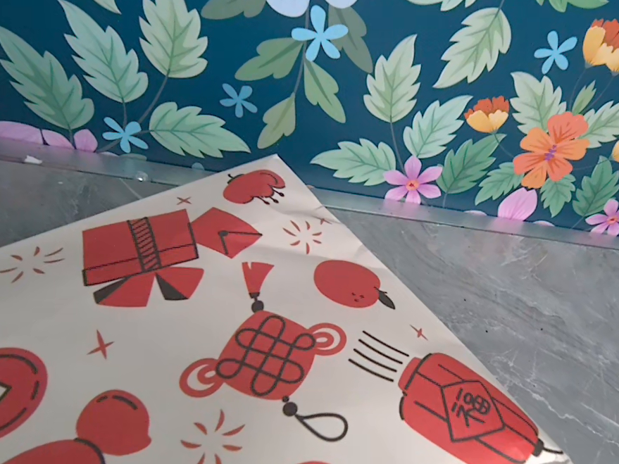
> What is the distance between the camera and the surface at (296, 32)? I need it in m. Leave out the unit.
0.380
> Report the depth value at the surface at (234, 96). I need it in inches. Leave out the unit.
16.6
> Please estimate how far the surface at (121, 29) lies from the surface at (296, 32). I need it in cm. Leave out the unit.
12.2
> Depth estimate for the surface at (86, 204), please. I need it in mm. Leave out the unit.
411
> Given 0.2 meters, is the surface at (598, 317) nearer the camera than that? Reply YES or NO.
NO
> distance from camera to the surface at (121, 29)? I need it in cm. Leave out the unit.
39.1
